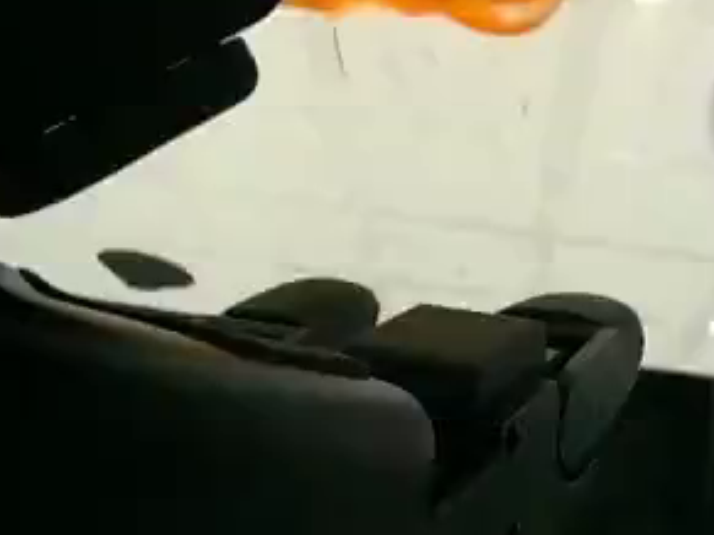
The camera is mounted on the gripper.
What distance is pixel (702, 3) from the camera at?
10.2 inches.

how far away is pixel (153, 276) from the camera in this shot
23.2 inches.

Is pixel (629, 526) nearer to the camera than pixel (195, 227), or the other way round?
Pixel (195, 227).

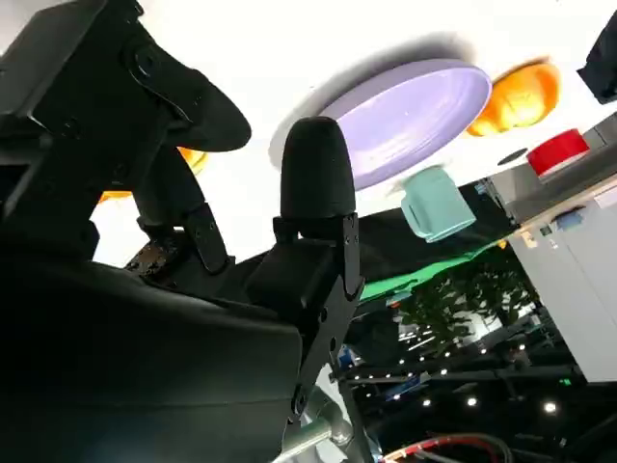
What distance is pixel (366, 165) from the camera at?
16.3 inches.

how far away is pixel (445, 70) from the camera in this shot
10.0 inches.

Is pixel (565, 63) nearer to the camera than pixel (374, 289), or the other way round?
Pixel (565, 63).

